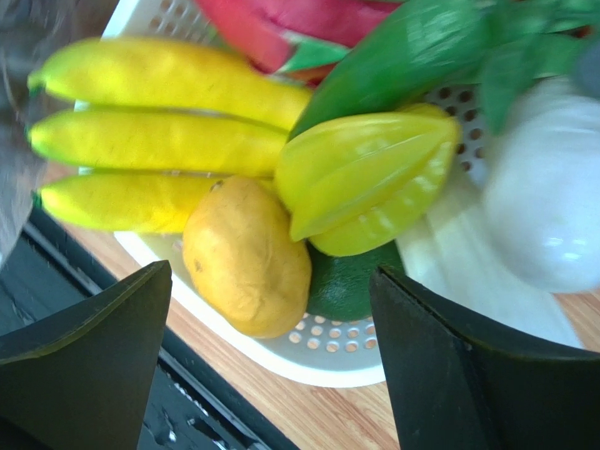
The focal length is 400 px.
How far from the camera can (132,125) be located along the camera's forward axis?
0.197m

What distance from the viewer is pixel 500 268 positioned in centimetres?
16.1

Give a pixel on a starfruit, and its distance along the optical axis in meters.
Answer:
(361,177), 0.159 meters

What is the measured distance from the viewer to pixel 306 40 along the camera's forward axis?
0.171 meters

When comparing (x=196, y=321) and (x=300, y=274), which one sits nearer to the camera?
(x=300, y=274)

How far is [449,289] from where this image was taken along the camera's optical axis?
6.86 inches

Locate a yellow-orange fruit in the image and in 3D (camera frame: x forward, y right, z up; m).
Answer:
[246, 258], at (0.193, -0.026, -0.016)

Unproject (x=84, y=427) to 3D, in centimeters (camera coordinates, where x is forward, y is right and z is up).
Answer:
(8.0, -4.5, -4.2)

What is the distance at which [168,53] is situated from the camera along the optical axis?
20.0 cm

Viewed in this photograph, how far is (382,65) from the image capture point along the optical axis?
144 mm

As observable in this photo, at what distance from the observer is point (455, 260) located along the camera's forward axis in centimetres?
17.5

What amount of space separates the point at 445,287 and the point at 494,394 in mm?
112

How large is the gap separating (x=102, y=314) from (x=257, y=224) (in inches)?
4.33

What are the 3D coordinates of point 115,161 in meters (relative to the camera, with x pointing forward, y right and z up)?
(0.194, -0.092, 0.032)

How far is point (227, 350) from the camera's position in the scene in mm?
343

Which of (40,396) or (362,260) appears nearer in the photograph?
(40,396)

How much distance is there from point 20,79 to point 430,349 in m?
0.254

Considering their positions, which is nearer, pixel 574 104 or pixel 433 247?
pixel 574 104

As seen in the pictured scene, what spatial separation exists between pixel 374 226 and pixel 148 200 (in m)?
0.119
